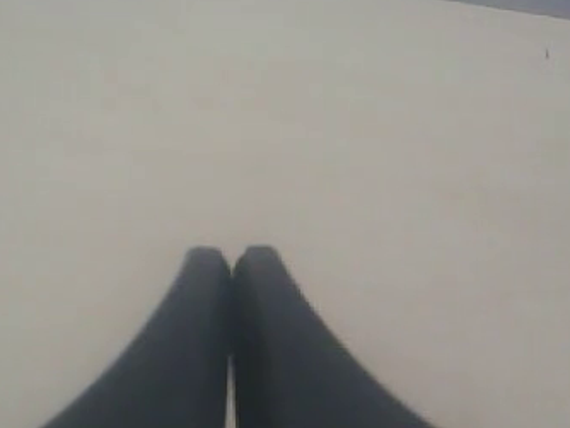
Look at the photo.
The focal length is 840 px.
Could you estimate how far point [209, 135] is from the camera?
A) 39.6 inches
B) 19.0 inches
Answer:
B
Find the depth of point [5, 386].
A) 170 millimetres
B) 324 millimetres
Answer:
B
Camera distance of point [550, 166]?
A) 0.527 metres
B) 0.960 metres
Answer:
A
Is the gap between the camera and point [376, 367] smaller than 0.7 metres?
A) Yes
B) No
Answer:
A
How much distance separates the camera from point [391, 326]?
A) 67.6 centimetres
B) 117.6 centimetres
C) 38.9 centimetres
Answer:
C
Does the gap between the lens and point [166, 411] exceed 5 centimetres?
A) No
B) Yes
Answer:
B
